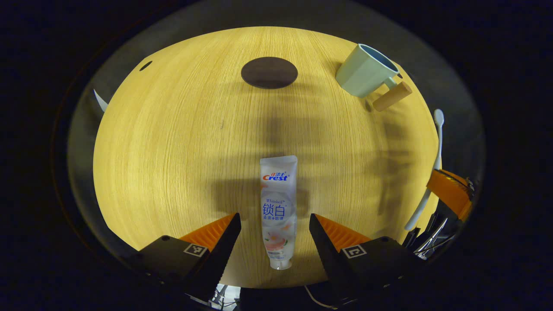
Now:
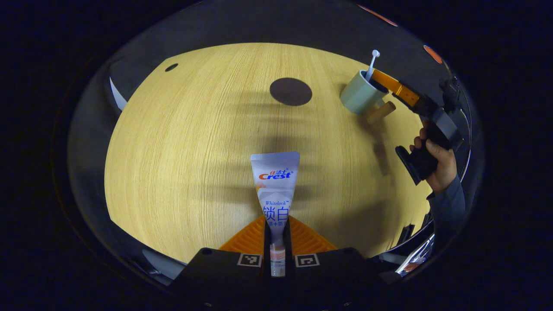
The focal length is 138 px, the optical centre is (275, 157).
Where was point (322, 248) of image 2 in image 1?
on the gripper
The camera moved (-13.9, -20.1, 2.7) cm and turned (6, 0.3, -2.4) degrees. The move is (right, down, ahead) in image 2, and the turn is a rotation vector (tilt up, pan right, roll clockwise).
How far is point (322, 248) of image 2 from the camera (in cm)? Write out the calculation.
Match in image 1: it moves with the camera, so can't triangulate
Depth ≈ 6.8 cm
